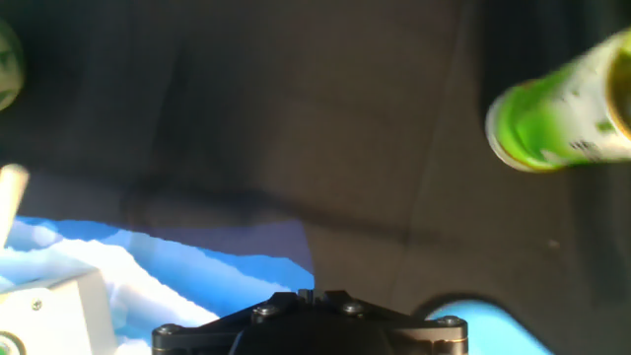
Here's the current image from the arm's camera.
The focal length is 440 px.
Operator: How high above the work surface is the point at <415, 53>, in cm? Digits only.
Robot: 0.0
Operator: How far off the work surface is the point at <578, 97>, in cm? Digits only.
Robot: 12.3
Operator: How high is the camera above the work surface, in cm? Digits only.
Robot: 35.3
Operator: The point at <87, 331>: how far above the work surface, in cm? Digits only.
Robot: 3.6
